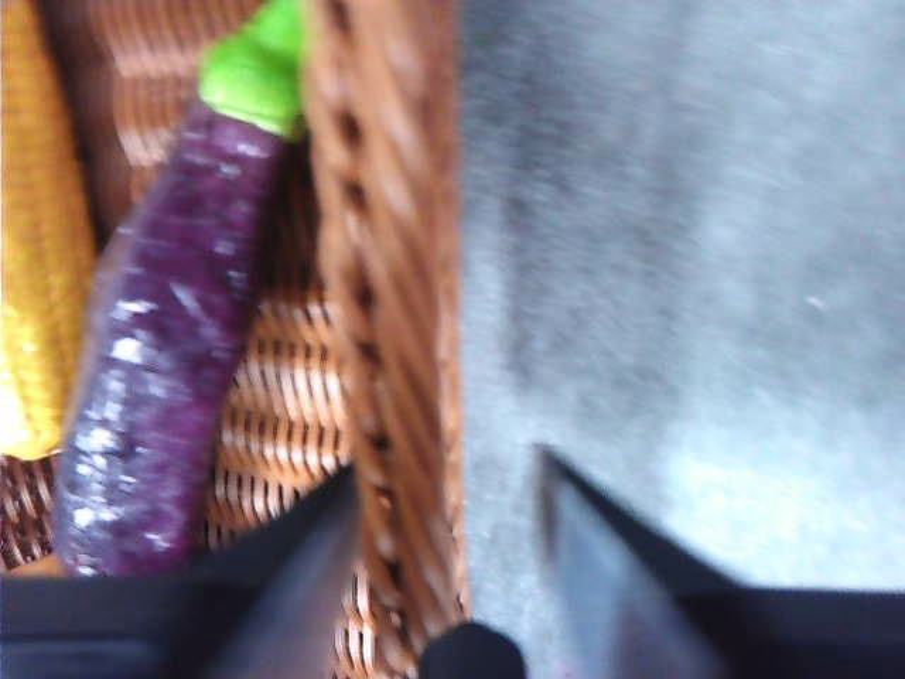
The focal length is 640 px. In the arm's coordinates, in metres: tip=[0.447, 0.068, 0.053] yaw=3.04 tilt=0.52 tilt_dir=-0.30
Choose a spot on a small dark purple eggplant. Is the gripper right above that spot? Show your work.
Small dark purple eggplant: pixel (163, 340)
Going straight down, the gripper lands at: (539, 425)
Offset right in the image: about -0.059 m
Offset up in the image: about 0.026 m
Image right, in the arm's axes = (cos(yaw), sin(yaw)) = (cos(3.04), sin(3.04)) = (-0.995, 0.101)
Image up, in the arm's axes = (-sin(yaw), cos(yaw)) = (-0.101, -0.995)
Move = offset right * image right + offset up * image up = -0.059 * (-0.995, 0.101) + 0.026 * (-0.101, -0.995) = (0.056, -0.032) m
Target = tip + move = (0.447, 0.068) + (0.056, -0.032) = (0.503, 0.036) m
Distance to move = sqrt(0.056^2 + (-0.032)^2) = 0.064 m
Lined up (within 0.02 m)? 0.064 >= 0.02, so no
